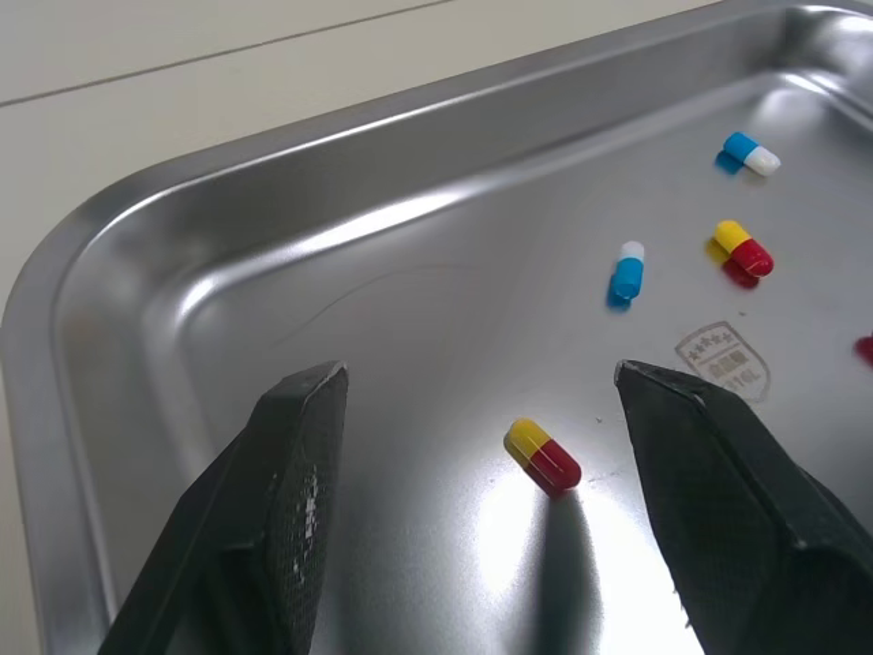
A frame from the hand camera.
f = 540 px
Query: Estimate the actual length of the red-yellow capsule at (543, 460). (Unit: inches) Tell me briefly.
Result: Estimated 0.7 inches.
